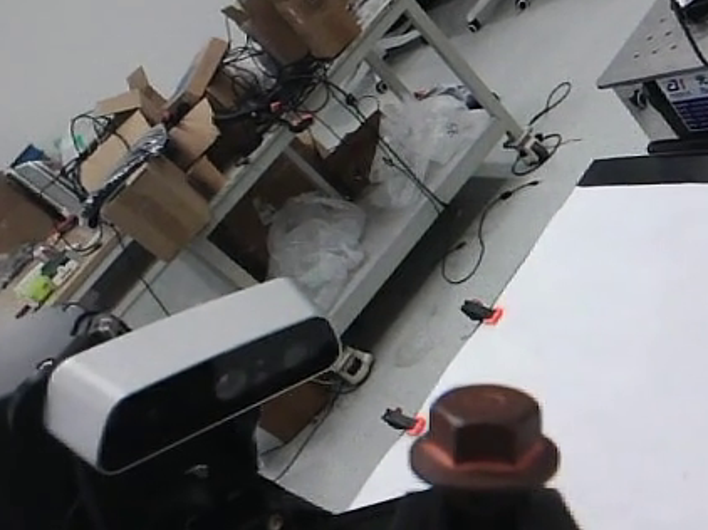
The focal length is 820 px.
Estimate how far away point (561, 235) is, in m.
0.82
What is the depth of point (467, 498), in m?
0.10
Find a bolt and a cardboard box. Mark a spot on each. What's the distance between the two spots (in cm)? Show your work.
Bolt: pixel (484, 453), depth ≈ 10.3 cm
Cardboard box: pixel (158, 210), depth ≈ 228.4 cm
Difference in the image plane ≈ 92.8 cm
Depth difference = 228.4 - 10.3 = 218.1 cm
Straight-line distance = √(difference in the image plane² + depth difference²) = √(92.8² + 218.1²) = 237.0 cm
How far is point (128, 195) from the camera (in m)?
2.24
